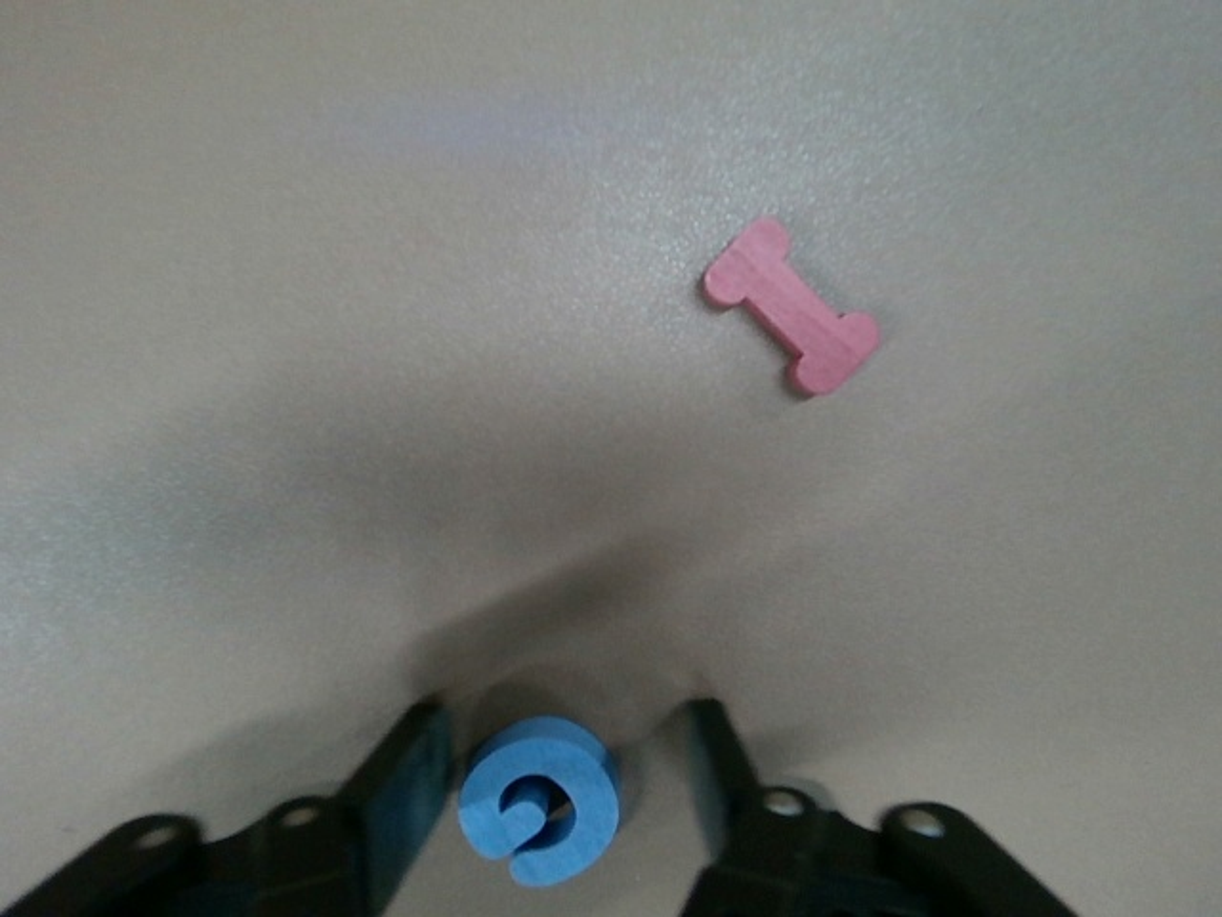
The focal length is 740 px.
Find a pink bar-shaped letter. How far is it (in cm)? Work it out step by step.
Position in the image: (791, 331)
Opposite edges: (726, 246), (853, 373)
Size in pixels = √((853 - 726)² + (373 - 246)²) = 180 px
Physical size ≈ 3.3 cm
Distance from the camera = focal length · physical size / size in pixels = 740 · 3.3 / 180 = 13.6 cm
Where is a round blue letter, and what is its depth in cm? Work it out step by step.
Position in the image: (539, 797)
Opposite edges: (477, 751), (608, 847)
Size in pixels = √((608 - 477)² + (847 - 751)²) = 162 px
Physical size ≈ 3.1 cm
Distance from the camera = focal length · physical size / size in pixels = 740 · 3.1 / 162 = 14.2 cm
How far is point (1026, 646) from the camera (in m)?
0.149
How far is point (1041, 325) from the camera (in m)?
0.139
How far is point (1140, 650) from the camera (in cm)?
14.9
